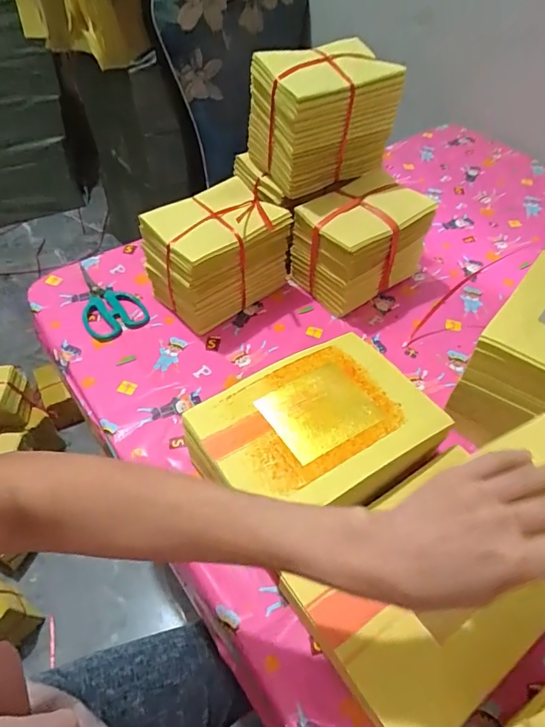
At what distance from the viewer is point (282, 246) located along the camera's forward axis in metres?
0.644

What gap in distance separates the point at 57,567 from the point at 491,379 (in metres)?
1.115

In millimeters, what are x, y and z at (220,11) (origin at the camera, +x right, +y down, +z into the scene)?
(-122, -828, 1120)

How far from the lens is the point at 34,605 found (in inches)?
42.33

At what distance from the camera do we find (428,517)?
0.920ft

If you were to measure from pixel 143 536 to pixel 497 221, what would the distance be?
0.800 m

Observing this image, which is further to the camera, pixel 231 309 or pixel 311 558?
pixel 231 309

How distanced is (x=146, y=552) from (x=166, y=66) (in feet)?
3.984

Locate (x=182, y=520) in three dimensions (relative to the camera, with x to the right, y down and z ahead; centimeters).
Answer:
(-5.5, 9.7, 29.4)

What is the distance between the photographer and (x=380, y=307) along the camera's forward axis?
2.267 ft

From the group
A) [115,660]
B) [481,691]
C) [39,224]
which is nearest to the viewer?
[481,691]

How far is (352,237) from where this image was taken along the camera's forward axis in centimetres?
58.6

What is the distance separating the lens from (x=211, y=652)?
0.596 m

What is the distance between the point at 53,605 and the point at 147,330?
32.06 inches

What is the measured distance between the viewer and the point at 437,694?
0.356 m

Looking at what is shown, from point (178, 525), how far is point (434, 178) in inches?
33.66

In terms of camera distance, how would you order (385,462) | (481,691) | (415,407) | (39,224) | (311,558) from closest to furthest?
(311,558)
(481,691)
(385,462)
(415,407)
(39,224)

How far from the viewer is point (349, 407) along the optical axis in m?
0.490

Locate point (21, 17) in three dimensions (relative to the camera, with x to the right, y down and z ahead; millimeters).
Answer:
(-865, -1194, 1646)

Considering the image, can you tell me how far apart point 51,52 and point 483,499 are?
1.747 m

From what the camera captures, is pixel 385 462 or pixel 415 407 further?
pixel 415 407

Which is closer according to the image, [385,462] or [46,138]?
[385,462]

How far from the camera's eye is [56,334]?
648 millimetres
